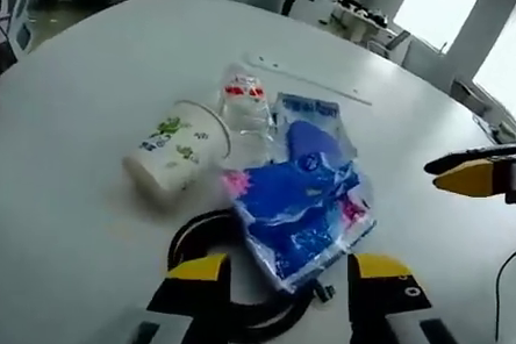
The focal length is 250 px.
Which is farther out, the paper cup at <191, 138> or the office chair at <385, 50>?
the office chair
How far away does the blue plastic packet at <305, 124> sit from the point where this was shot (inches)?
approx. 13.5 inches
